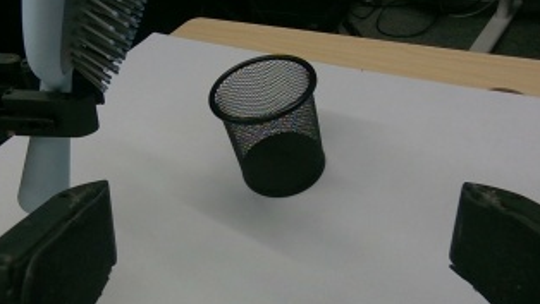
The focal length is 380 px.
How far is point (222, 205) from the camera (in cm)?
35.9
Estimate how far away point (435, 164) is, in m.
0.33
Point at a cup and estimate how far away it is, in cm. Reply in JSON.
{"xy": [272, 122], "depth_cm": 28.3}
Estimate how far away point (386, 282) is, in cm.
27.2
